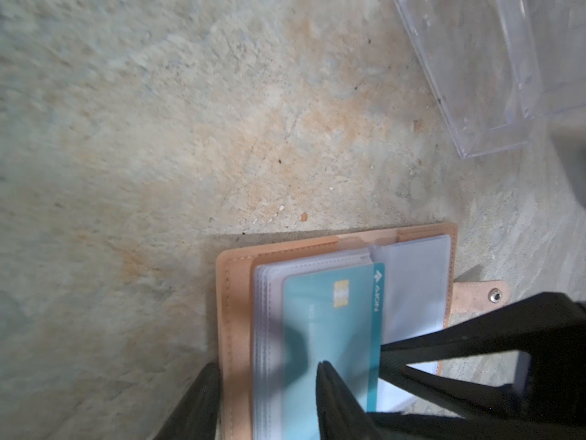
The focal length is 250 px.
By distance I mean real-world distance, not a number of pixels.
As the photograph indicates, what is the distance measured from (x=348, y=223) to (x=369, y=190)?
0.020 m

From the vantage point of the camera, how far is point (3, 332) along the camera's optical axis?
0.186 feet

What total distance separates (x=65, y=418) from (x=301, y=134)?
12.2cm

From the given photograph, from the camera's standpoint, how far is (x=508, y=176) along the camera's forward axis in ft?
0.717

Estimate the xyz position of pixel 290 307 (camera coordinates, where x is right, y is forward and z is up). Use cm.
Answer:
(-0.2, 10.3, -3.5)

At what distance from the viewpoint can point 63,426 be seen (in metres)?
0.065

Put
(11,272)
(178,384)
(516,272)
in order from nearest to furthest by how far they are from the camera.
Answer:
(11,272)
(178,384)
(516,272)

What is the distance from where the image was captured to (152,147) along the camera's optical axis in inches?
2.93

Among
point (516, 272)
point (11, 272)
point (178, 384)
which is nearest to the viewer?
point (11, 272)

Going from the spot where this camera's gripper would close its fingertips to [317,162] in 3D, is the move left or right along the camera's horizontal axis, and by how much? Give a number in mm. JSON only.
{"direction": "right", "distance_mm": 21}

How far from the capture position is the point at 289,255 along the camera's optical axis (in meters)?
0.105

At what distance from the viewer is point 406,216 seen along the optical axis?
5.89 inches

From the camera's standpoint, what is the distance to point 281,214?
0.102m

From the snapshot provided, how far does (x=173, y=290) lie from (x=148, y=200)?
0.097 feet

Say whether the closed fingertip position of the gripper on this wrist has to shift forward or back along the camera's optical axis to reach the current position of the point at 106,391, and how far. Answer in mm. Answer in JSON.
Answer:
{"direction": "back", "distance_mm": 19}

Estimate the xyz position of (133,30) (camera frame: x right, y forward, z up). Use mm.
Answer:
(-47, 70, 52)

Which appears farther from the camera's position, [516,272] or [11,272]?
[516,272]

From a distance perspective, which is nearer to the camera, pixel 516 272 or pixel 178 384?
pixel 178 384

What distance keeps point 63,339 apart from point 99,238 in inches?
1.17

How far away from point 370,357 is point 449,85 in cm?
15.4

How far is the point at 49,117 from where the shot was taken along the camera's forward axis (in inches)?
2.38

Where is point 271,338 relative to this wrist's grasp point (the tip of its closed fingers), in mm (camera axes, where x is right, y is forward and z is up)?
(2, 10, 9)

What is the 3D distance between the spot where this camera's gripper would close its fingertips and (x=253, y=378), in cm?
1.3

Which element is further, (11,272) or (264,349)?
(264,349)

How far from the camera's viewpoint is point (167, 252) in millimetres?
79

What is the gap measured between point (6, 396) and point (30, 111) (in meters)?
0.073

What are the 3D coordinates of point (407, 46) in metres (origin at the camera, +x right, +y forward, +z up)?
(0.057, 0.136, 0.082)
